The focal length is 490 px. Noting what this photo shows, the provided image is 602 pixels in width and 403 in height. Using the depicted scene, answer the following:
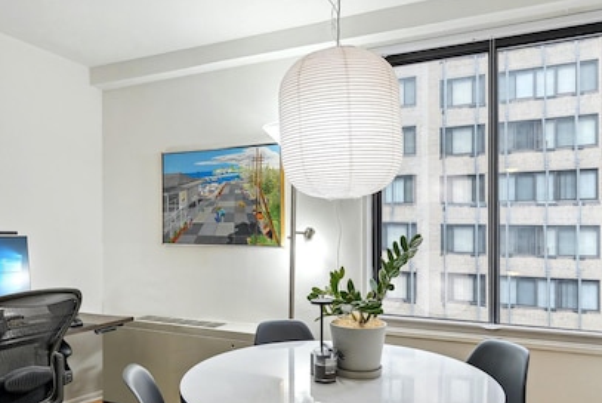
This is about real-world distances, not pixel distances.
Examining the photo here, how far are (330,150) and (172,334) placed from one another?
2.21 metres

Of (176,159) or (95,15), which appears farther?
(176,159)

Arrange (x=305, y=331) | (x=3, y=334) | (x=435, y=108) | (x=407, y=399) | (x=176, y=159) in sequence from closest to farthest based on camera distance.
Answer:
1. (x=407, y=399)
2. (x=3, y=334)
3. (x=305, y=331)
4. (x=435, y=108)
5. (x=176, y=159)

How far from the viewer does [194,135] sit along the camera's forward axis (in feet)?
12.0

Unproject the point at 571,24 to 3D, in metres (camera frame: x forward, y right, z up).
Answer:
(2.65, 1.42, 0.92)

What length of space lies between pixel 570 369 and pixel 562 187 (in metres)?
0.97

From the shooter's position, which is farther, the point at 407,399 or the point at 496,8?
the point at 496,8

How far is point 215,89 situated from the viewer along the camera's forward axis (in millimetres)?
3602

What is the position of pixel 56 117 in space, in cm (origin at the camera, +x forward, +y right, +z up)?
(364, -181, 61)

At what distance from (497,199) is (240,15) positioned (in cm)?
187

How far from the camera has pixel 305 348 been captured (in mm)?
2182

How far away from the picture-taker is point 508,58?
2.85 m

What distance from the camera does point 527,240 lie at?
2.74m

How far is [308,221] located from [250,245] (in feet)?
1.58

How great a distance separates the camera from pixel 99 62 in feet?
12.6

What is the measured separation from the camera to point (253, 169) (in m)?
3.39

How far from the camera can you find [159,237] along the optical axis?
3.75 m

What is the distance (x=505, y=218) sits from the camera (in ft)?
9.13

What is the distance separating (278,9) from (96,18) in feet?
3.70

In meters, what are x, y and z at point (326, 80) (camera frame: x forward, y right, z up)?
(1.75, 0.09, 0.42)

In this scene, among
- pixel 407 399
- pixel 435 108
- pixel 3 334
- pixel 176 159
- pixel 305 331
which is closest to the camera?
pixel 407 399

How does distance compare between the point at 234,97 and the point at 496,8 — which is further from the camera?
the point at 234,97

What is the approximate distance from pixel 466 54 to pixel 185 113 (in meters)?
2.01
